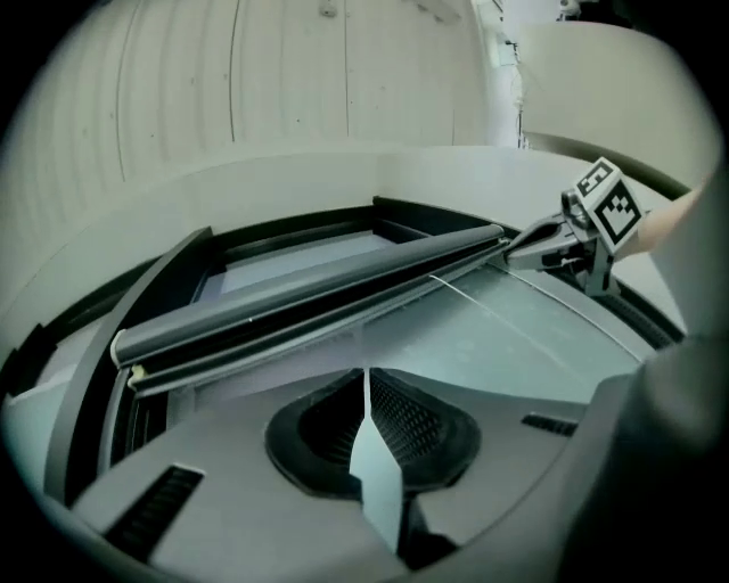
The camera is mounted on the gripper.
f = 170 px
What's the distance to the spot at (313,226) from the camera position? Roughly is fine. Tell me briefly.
From where the picture was taken, the spot at (313,226) is about 79 cm away.
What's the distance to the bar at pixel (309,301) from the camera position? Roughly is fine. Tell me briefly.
From where the picture was taken, the bar at pixel (309,301) is about 18 cm away.
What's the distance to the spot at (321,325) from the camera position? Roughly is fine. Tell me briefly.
From where the picture was taken, the spot at (321,325) is about 19 cm away.
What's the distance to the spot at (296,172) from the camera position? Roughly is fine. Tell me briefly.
From where the picture was taken, the spot at (296,172) is about 66 cm away.
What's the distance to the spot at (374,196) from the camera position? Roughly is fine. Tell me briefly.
From where the picture was taken, the spot at (374,196) is about 93 cm away.
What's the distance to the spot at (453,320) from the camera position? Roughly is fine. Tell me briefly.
From where the picture was taken, the spot at (453,320) is about 27 cm away.
